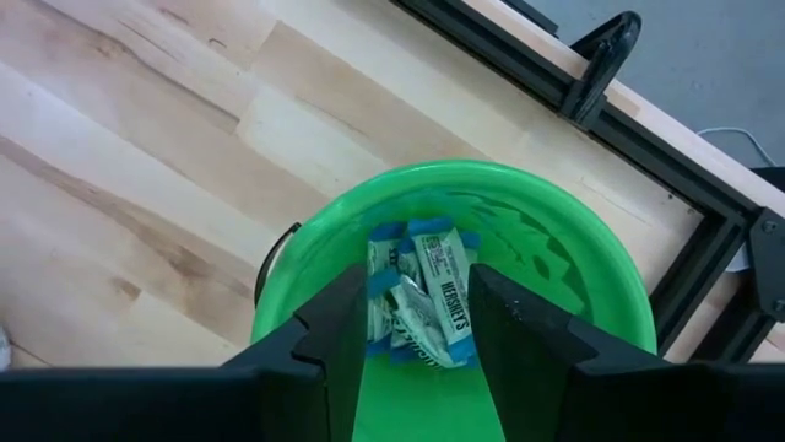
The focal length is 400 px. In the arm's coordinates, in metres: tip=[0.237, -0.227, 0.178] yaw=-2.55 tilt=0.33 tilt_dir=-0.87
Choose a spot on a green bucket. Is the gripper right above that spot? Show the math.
Green bucket: at (552, 246)
Going straight down, the gripper lands at: (415, 240)
Error right in the image: about 0.065 m
Error up in the image: about 0.003 m
Image right, in the arm's axes = (cos(yaw), sin(yaw)) = (cos(-2.55), sin(-2.55)) = (-0.830, -0.558)
Image up, in the arm's axes = (-sin(yaw), cos(yaw)) = (0.558, -0.830)
Move = error right * image right + error up * image up = 0.065 * (-0.830, -0.558) + 0.003 * (0.558, -0.830) = (-0.052, -0.039) m
New position = tip + move = (0.237, -0.227) + (-0.052, -0.039) = (0.185, -0.266) m
Length of the move = sqrt((-0.052)^2 + (-0.039)^2) = 0.065 m
Lined up (within 0.02 m)? 0.065 >= 0.02, so no
